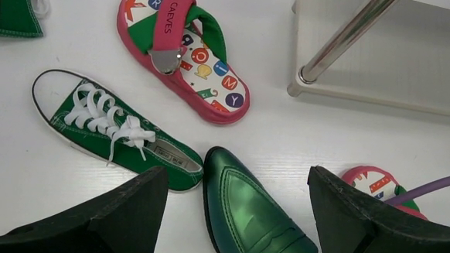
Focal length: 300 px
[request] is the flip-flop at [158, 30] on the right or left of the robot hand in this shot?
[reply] Left
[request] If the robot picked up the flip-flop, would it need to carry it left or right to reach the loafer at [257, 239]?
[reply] Right
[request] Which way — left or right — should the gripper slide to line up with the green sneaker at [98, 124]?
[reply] Left
